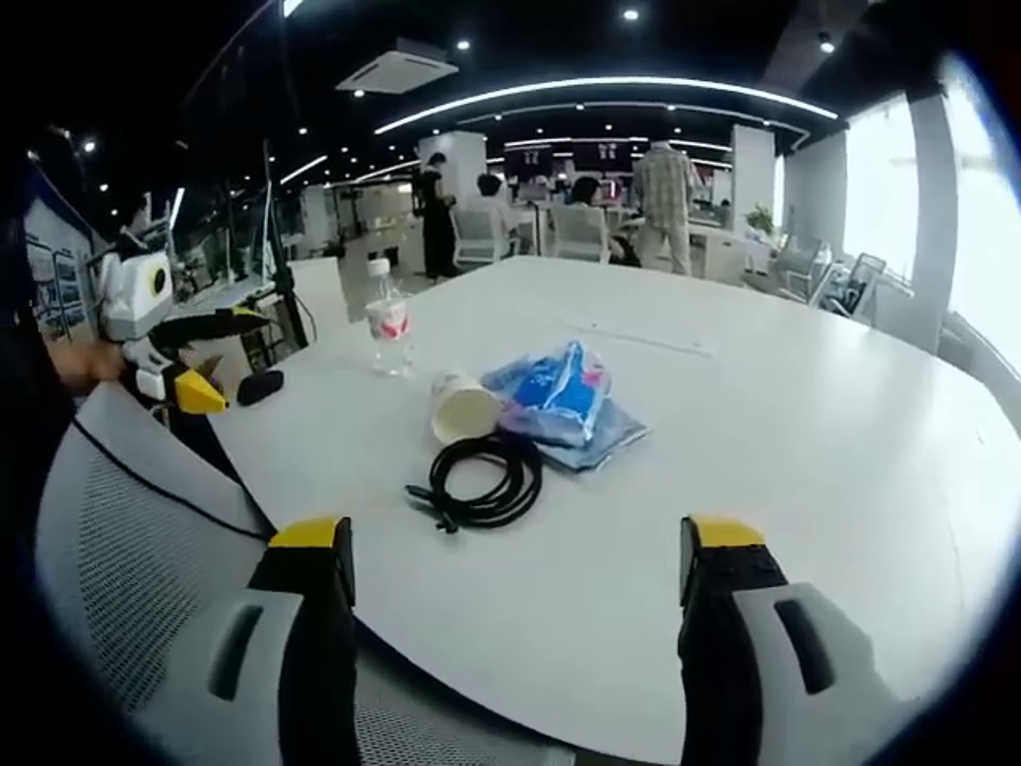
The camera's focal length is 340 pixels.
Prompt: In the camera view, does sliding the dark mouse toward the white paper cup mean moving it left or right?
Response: Right.

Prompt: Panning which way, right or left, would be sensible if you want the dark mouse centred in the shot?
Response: Left.

